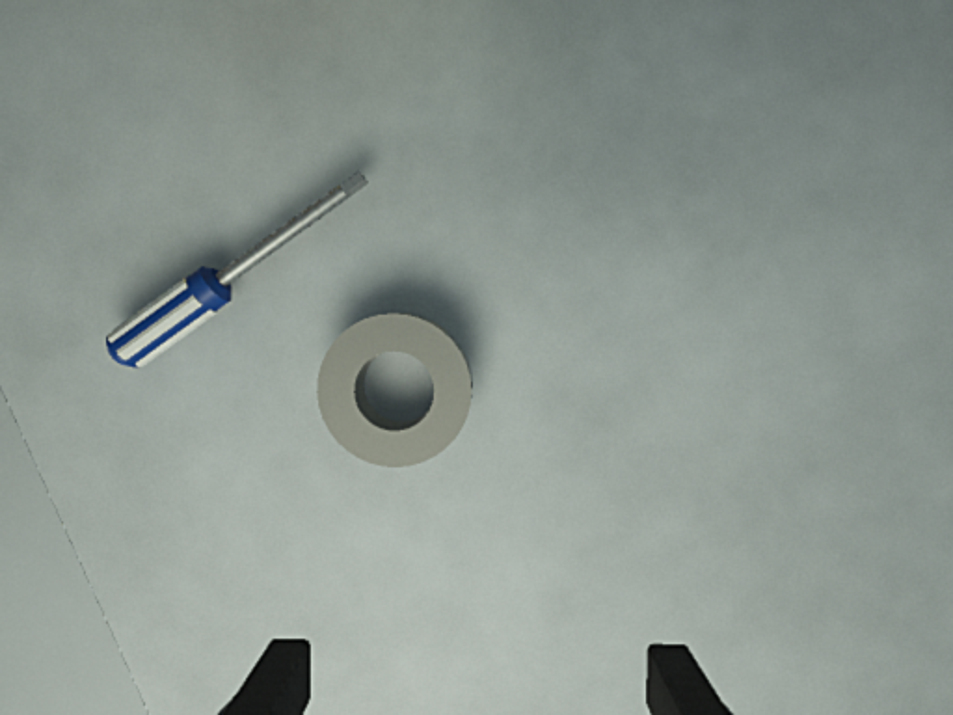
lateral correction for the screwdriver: Left.
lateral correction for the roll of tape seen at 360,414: Left.
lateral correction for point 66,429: Left.
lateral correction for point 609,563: Right.
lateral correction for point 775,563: Right.
